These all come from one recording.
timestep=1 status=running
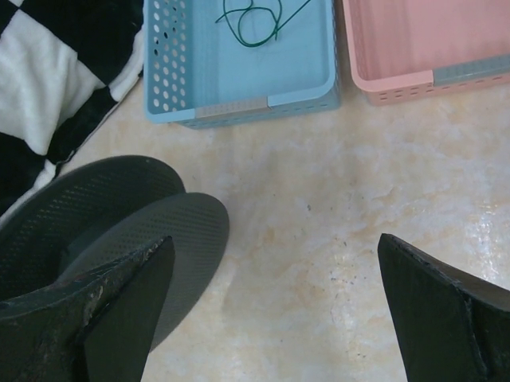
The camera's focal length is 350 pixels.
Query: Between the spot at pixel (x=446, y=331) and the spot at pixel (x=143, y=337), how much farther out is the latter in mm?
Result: roughly 34 mm
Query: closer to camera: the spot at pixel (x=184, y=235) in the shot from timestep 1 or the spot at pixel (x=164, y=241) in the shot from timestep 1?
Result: the spot at pixel (x=164, y=241) in the shot from timestep 1
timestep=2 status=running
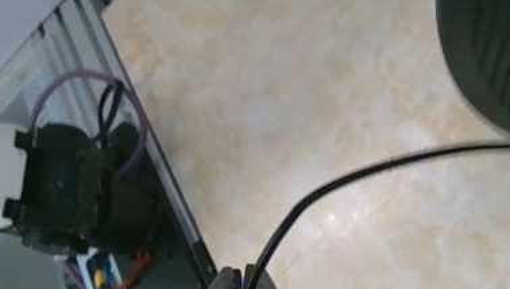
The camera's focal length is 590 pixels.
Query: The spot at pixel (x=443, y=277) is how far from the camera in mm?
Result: roughly 366 mm
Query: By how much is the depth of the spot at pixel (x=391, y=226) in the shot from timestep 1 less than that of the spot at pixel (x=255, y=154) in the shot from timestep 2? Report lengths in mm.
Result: 126 mm
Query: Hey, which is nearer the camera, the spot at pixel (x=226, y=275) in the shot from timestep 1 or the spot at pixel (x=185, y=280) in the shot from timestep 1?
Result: the spot at pixel (x=185, y=280) in the shot from timestep 1
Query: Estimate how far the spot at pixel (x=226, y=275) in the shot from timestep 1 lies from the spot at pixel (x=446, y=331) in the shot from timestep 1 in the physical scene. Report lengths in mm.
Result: roughly 353 mm
